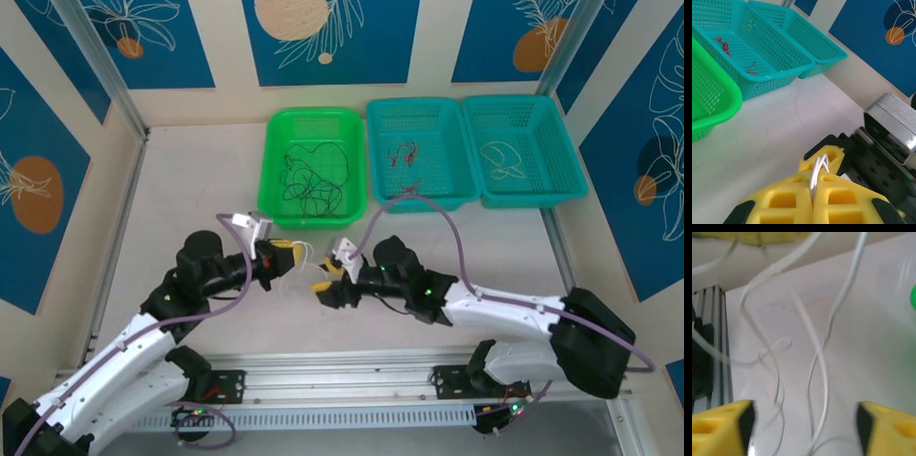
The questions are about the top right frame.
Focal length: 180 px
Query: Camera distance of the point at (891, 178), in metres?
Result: Approx. 0.159 m
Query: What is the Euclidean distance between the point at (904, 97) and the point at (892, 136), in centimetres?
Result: Approx. 64.6 cm
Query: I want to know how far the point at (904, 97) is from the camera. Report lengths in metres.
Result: Approx. 0.678 m
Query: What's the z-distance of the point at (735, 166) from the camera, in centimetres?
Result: Approx. 32.8 cm
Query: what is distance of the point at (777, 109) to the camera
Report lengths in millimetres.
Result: Approx. 480 mm
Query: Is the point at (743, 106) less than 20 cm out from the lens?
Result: No
